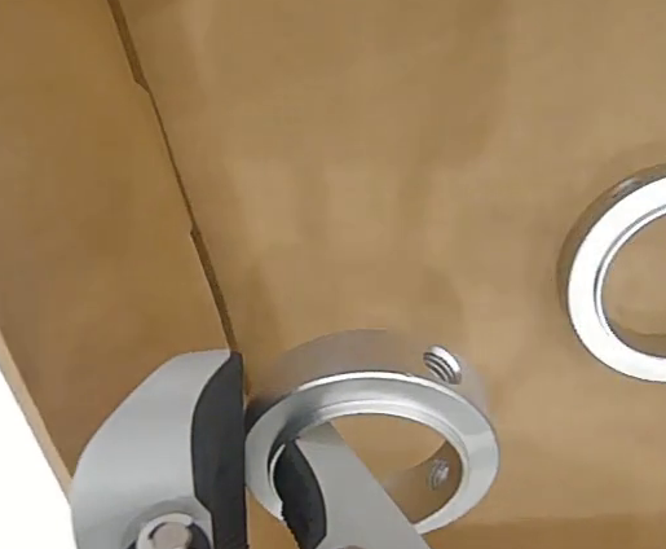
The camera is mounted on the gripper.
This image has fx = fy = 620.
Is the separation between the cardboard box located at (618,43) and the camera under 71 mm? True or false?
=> false
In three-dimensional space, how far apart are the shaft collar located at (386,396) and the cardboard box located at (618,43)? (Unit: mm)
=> 100
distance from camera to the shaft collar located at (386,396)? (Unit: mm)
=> 105
